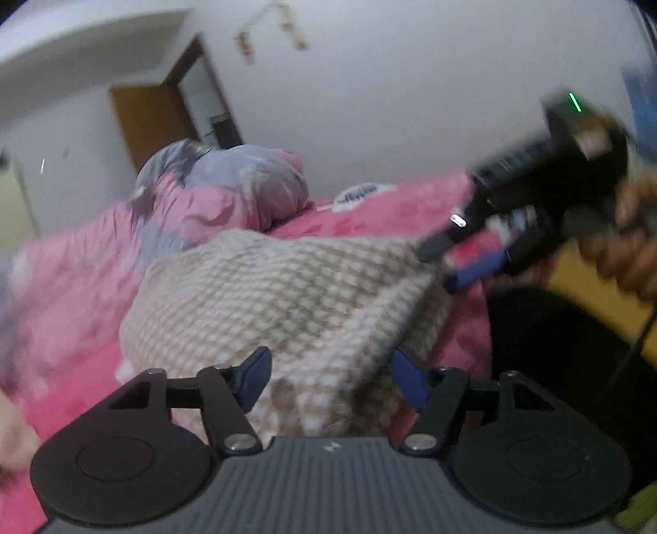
Q: Estimate depth: the knit sweater @ [279, 296]. Tell me briefly.
A: Depth: 21.8 centimetres.
Q: Q: distance between the knit sweater @ [279, 296] and pixel [385, 179]? Tell me briefly.
A: Just about 153.8 centimetres.
Q: Out of the brown door @ [152, 119] and pixel [485, 72], which one is the farther away? Tell me briefly.
A: Probably the brown door @ [152, 119].
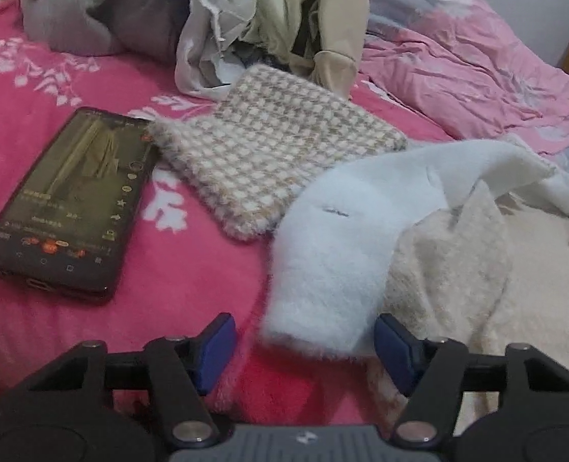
Q: Estimate depth: pixel [176, 305]. Tell me briefly.
A: Depth: 17.5 centimetres.
Q: Q: distance between pixel [176, 305] and pixel [219, 204]? Tell me briefly.
A: Just about 7.4 centimetres.
Q: Out of pixel [203, 85] and pixel [219, 204], which one is the farther away? Tell me briefly.
A: Probably pixel [203, 85].
